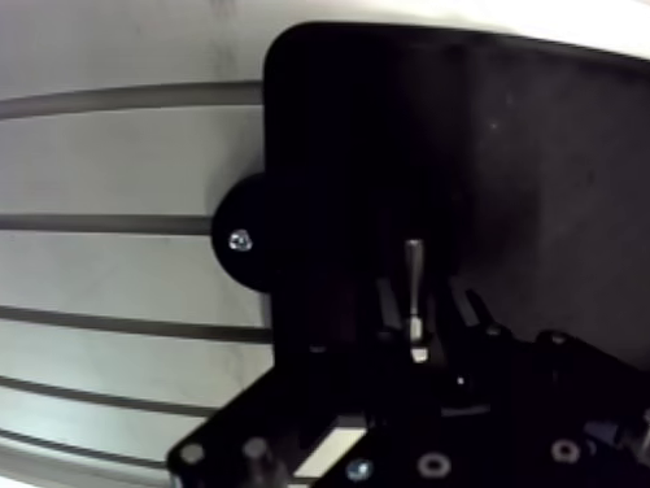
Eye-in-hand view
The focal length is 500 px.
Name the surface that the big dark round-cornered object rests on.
a pale grooved surface

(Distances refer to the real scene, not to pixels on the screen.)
I'd like to know the distance between the spot at pixel x=162, y=122 and the spot at pixel x=171, y=229.
approx. 4.3 centimeters

dist the screwed ear at pixel x=239, y=239 to the slotted bench at pixel x=82, y=157?
approx. 7.0 centimeters

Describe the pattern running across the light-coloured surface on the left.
roughly parallel dark grooves

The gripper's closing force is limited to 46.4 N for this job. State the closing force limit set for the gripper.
The gripper's closing force limit is 46.4 N.

How far apart, point to point, are the spot at pixel x=131, y=110 and the black tray at pixel x=588, y=195?
approx. 17.0 centimeters

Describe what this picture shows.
A wrist-camera view shows a black round-cornered tray with a screwed tab on a pale slotted surface, with dark gripper parts at the bottom.

